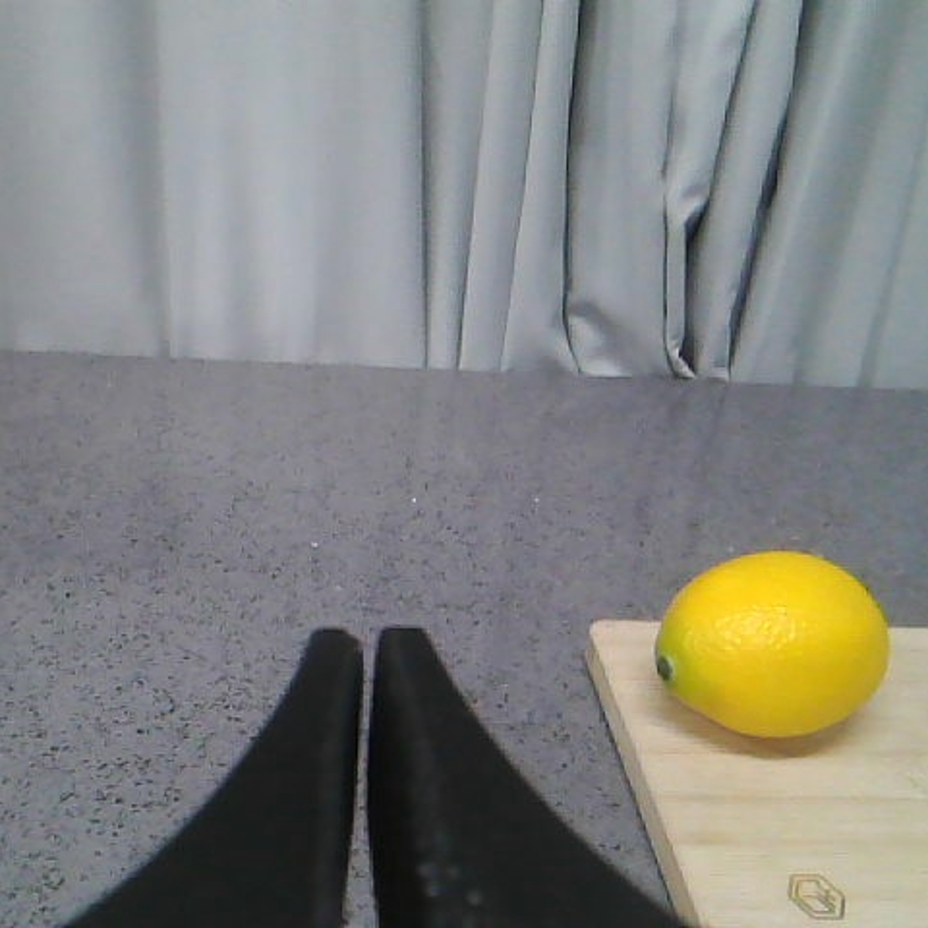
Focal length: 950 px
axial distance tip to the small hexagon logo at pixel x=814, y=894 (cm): 13.2
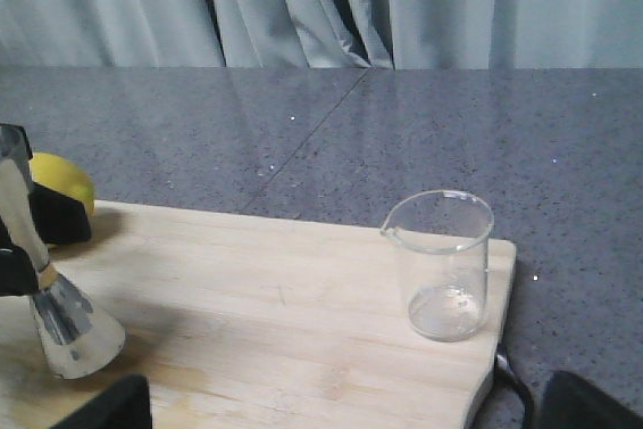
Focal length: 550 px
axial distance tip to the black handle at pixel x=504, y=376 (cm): 13.1
